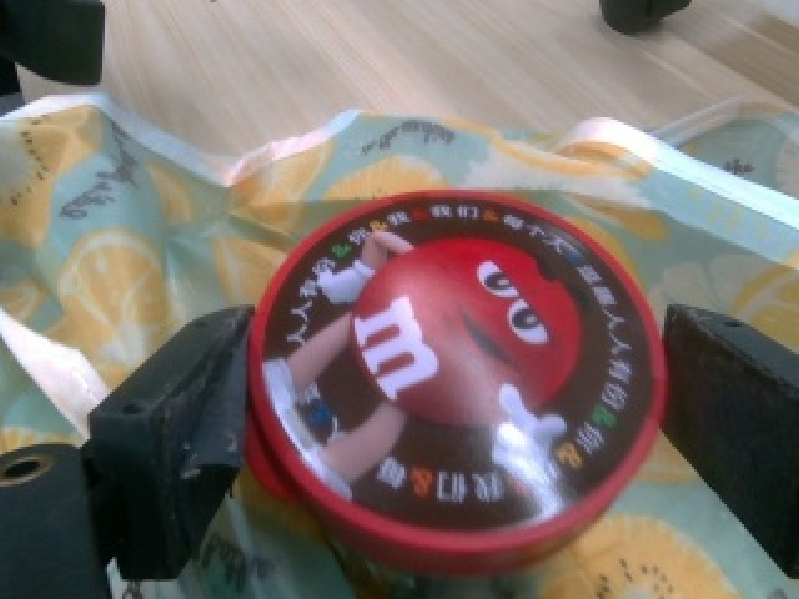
[request] Would you mind estimating how wide the red lid at pixel (458, 373) is?
[reply] 56 mm
[request] Guess how far the red lid at pixel (458, 373) is from the lens.
[reply] 69 mm
